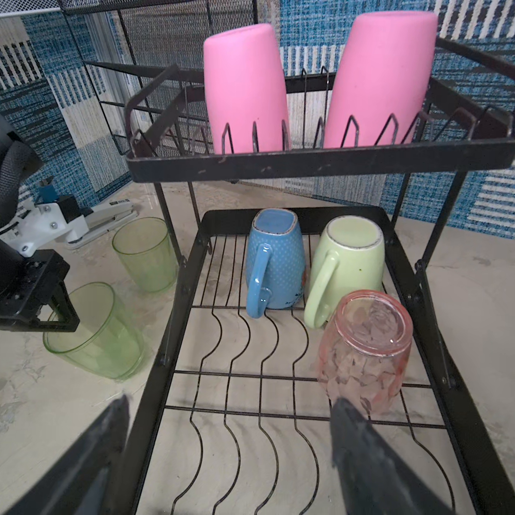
Prompt: Measuring sideways from the pale-green mug at [347, 260], which edge of the frame, left or right, could a ruler reach only in the longest distance?
Response: Left

Prompt: If the gripper must move toward the pale-green mug at [347, 260], should it shift left or right in this view?
Response: Right

Prompt: After a horizontal flip of this photo, the gripper would be on which side of the blue mug at [276, 262]: left or right?
Response: Right

